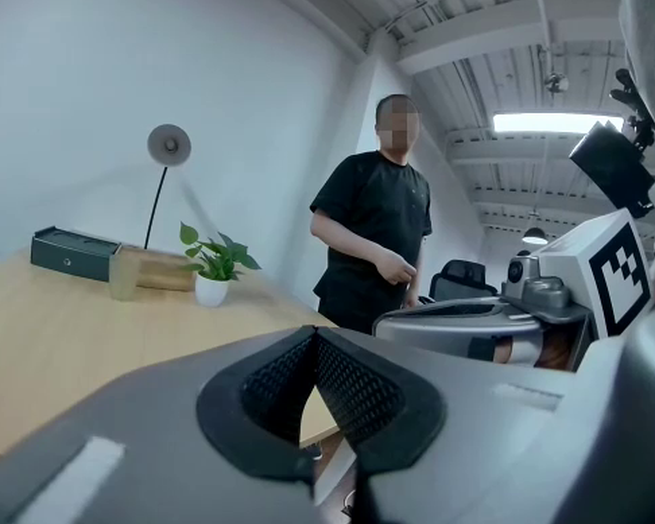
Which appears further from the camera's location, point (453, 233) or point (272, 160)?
point (453, 233)

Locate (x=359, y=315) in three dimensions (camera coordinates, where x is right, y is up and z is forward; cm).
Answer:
(11.1, -19.0, 71.3)

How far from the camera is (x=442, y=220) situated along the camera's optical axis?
9.417 ft

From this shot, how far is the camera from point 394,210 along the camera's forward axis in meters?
0.689

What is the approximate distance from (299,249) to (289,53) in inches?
49.67

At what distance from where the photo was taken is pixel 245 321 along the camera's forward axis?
49.2 centimetres

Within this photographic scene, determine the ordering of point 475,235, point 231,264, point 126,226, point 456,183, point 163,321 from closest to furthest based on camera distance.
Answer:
point 163,321
point 231,264
point 126,226
point 456,183
point 475,235

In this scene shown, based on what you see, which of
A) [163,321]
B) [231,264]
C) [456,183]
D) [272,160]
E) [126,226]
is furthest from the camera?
[456,183]

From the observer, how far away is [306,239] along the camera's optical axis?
1.293 meters

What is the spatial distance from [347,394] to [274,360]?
0.035 meters

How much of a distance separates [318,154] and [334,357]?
1.316m

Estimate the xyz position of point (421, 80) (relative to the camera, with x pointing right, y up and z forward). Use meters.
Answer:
(1.036, 1.862, 1.549)

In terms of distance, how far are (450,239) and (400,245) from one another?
125.91 inches

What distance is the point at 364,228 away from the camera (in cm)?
68.7

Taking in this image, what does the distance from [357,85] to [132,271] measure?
1664 mm

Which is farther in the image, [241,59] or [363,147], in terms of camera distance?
[363,147]

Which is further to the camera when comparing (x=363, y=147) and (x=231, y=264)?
(x=363, y=147)

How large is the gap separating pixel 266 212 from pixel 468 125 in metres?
2.842

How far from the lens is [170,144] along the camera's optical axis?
0.462 meters

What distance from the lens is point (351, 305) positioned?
710 millimetres

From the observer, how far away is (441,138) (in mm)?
2253

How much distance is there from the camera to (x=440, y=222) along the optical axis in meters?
2.824

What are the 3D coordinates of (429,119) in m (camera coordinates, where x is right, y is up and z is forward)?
(1.249, 1.649, 1.943)
